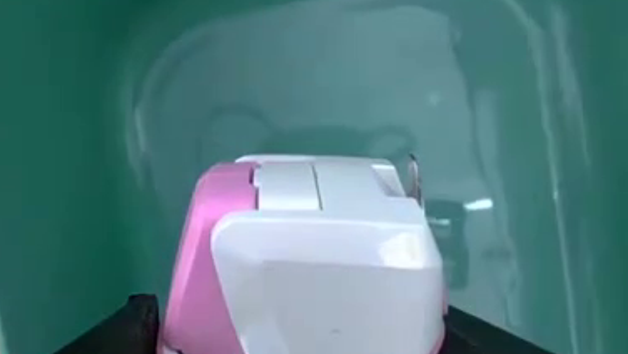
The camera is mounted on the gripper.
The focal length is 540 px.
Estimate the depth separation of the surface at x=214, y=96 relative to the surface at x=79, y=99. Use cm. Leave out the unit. 2.5
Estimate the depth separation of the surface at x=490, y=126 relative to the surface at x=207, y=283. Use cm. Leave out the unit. 10.3
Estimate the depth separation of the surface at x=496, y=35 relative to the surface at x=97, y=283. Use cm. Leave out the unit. 2.9
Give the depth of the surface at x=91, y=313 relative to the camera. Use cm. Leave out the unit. 14.9
